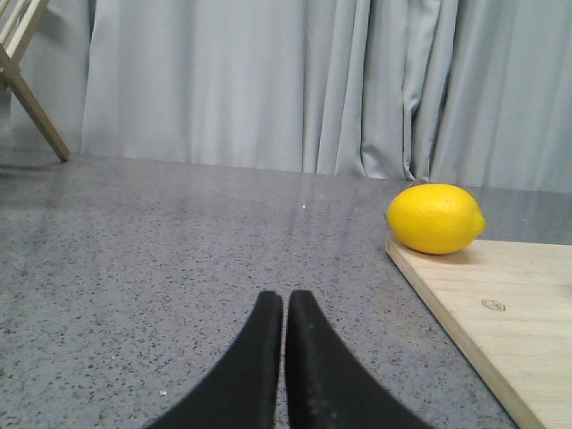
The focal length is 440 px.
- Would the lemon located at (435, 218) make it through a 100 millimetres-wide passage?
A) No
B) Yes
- B
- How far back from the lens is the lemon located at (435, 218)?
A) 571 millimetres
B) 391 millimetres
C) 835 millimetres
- B
